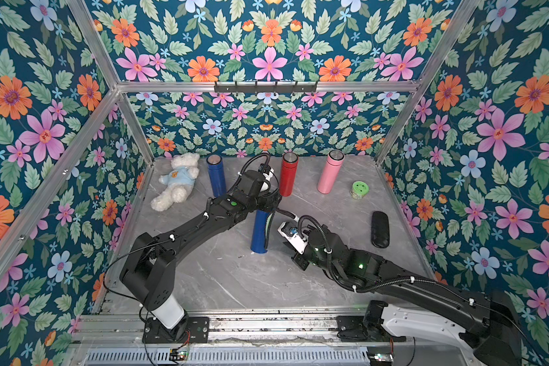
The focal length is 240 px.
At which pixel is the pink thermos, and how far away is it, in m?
(335, 157), 0.933 m
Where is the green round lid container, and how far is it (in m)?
(359, 189), 1.045 m
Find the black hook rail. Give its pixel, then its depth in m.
(235, 89), 0.936 m
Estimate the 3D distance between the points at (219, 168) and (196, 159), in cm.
21.2
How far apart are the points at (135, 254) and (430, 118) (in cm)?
108.4
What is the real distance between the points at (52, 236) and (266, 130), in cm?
87.5
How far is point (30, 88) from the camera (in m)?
0.62
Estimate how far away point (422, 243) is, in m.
0.97
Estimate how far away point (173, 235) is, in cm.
48.4
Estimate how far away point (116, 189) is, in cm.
100.0
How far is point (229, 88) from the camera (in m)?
0.93
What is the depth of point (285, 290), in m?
0.83
